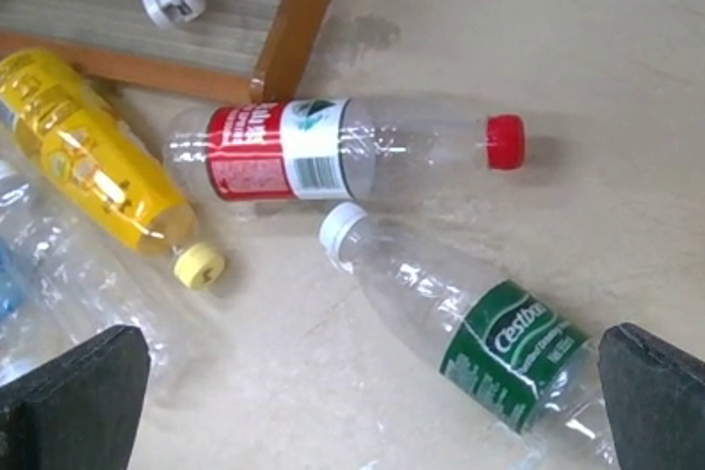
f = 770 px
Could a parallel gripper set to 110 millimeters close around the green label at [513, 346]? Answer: yes
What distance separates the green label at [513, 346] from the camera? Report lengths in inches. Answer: 15.3 inches
